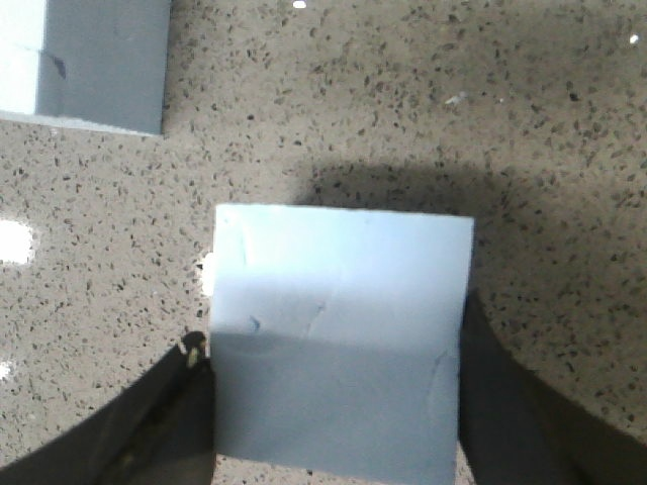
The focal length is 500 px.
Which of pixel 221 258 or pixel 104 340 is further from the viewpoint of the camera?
pixel 104 340

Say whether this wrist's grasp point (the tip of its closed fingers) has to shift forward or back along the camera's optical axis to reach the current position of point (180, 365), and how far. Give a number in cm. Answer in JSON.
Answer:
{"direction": "back", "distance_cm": 2.0}

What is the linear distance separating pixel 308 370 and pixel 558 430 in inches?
2.19

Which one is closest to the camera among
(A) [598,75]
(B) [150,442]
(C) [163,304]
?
(B) [150,442]

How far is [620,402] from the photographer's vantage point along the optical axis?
15.6cm

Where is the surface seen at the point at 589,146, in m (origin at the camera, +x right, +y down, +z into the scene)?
(0.082, -0.026, 0.153)

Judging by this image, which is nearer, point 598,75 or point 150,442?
point 150,442

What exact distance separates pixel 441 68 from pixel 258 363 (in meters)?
0.108

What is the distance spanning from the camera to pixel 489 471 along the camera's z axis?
0.093m

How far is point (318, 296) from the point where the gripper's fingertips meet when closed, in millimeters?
18

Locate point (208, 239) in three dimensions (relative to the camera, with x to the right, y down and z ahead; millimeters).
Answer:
(-40, 3, 180)

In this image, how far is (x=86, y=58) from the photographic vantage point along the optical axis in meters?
0.136

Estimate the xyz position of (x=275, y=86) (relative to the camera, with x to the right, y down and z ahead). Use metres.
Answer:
(-0.015, -0.050, 0.171)

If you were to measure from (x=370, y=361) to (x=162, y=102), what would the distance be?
12.2 cm

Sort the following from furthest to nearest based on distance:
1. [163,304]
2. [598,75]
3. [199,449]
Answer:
[163,304] > [598,75] > [199,449]

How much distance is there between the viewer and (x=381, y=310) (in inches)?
4.33

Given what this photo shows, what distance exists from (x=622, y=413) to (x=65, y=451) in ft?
0.518

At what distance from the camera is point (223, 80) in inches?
6.89

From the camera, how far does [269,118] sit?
0.567 feet

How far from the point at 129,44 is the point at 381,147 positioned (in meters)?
0.085

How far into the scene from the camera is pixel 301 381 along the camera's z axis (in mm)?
114

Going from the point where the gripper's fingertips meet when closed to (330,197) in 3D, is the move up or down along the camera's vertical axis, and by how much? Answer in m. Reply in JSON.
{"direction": "up", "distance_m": 0.043}

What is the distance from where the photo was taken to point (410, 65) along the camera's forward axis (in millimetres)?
162

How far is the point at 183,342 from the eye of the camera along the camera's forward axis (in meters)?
0.107

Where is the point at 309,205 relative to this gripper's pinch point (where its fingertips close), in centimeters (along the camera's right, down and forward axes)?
(-0.7, -4.1, 5.5)

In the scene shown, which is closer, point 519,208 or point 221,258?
point 221,258

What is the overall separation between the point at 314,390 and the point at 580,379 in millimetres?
95
